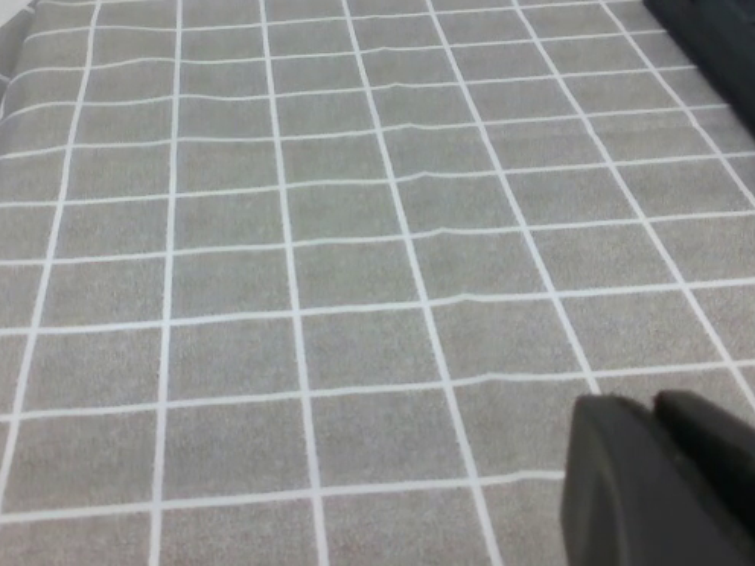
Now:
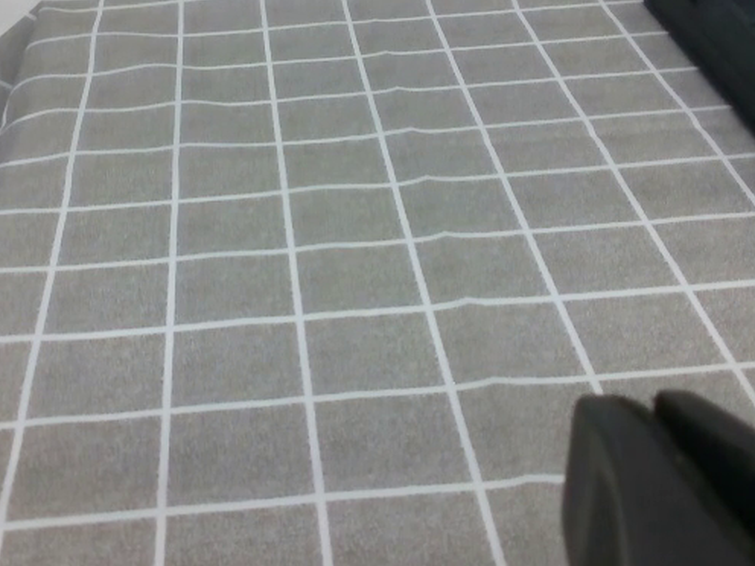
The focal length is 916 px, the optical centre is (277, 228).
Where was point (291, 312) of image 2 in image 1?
[288, 307]
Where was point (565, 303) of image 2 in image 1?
[562, 300]
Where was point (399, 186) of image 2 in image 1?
[397, 182]
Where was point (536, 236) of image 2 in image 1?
[533, 233]
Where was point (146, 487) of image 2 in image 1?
[142, 481]
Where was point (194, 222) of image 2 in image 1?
[191, 217]
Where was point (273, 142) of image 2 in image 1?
[271, 137]
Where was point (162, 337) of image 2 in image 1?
[158, 330]
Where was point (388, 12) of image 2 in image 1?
[387, 9]
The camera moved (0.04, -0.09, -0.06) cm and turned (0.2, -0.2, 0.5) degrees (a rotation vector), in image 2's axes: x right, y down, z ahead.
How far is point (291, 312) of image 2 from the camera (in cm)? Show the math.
In image 1: (288, 307)
Lens distortion: small
Corrected for the turn = (288, 307) rotated by (-0.2, 0.2, -0.5) degrees = (292, 310)
Shift in y = 310 - 312 = -2 px, too small to triangulate
Estimated depth ≈ 34.7 cm
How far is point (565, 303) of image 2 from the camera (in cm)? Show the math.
In image 1: (562, 300)
Lens distortion: small
Corrected for the turn = (562, 300) rotated by (-0.2, 0.2, -0.5) degrees = (566, 301)
Shift in y = 301 - 303 = -2 px, too small to triangulate
Estimated depth ≈ 33.7 cm
